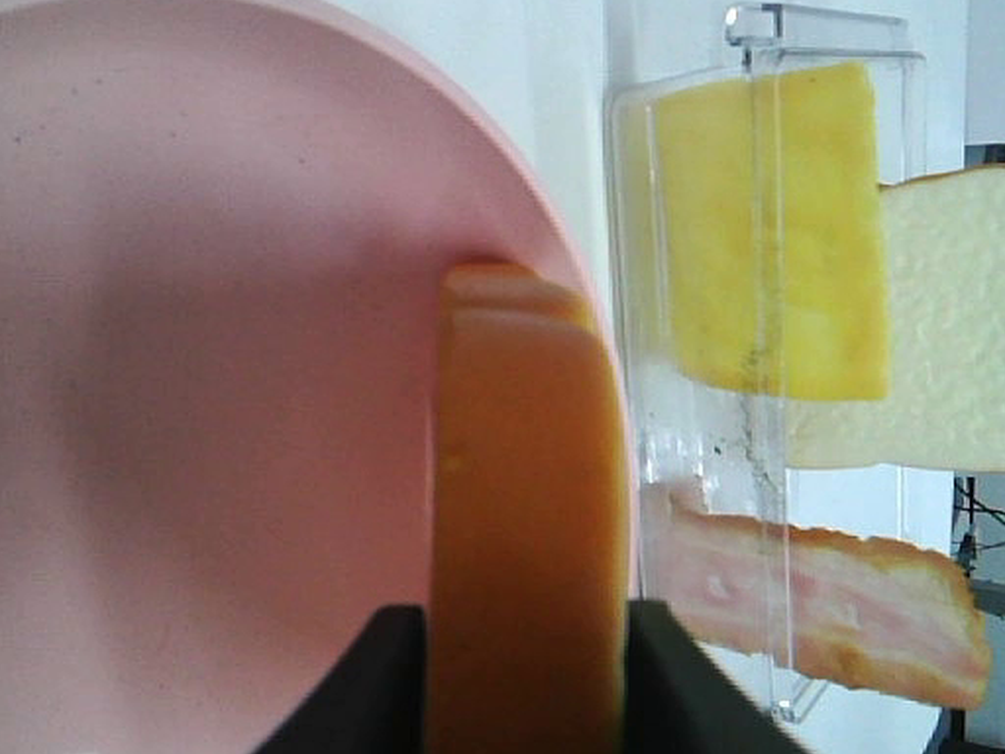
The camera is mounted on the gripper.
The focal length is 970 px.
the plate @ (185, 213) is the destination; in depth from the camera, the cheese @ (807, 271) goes closer
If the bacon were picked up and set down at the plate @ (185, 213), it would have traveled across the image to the left.
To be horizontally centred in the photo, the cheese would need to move left.
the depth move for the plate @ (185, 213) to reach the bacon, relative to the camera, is farther
